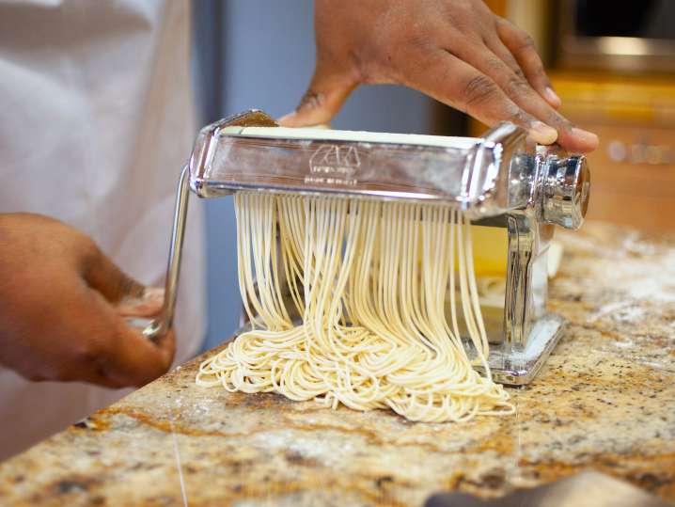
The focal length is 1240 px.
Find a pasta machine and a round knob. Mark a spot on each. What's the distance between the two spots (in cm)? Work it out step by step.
Pasta machine: pixel (422, 174), depth ≈ 62.9 cm
Round knob: pixel (565, 191), depth ≈ 67.2 cm
Gap across the image ≈ 8.1 cm
Depth gap = 67.2 − 62.9 = 4.3 cm
Straight-line distance = √(gap across the image² + depth gap²) = √(8.1² + 4.3²) = 9.2 cm
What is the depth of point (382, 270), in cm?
68.8
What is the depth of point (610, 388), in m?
0.669
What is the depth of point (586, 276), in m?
0.897
